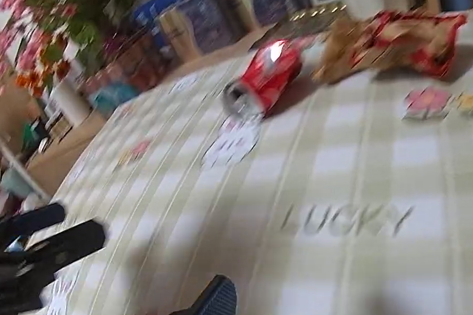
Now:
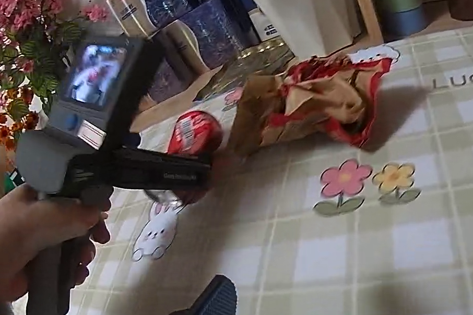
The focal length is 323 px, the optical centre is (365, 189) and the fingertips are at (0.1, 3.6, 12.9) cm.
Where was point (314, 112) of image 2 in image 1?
[408, 43]
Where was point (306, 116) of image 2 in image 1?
[402, 45]
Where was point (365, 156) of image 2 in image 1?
[443, 85]
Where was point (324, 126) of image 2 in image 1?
[412, 57]
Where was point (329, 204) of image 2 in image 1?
[414, 118]
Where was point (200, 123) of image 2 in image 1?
[286, 50]
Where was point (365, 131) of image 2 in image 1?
[445, 65]
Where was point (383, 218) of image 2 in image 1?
[465, 128]
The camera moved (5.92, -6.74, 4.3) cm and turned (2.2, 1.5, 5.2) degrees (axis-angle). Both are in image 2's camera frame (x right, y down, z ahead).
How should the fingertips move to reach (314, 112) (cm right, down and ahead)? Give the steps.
Same point in image 1: (408, 43)
Lens distortion: too large to triangulate
Estimated depth ≈ 23.4 cm
Right of the camera ≈ -3.9 cm
Down from the camera ≈ -5.7 cm
Offset = (right, down, depth) - fingertips = (-3.9, -5.7, 23.4) - (0.1, 3.6, 12.9) = (-4.0, -9.3, 10.5) cm
Between the fingers? no
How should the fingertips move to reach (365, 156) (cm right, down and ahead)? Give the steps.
Same point in image 1: (443, 85)
Lens distortion: too large to triangulate
Estimated depth ≈ 26.2 cm
Right of the camera = (x - centre x) · depth / focal length = (365 - 365) · 26.2 / 323 = 0.0 cm
Down from the camera = (y - centre y) · depth / focal length = (156 - 189) · 26.2 / 323 = -2.7 cm
Offset = (right, down, depth) - fingertips = (0.0, -2.7, 26.2) - (0.1, 3.6, 12.9) = (-0.1, -6.3, 13.3) cm
Between the fingers? no
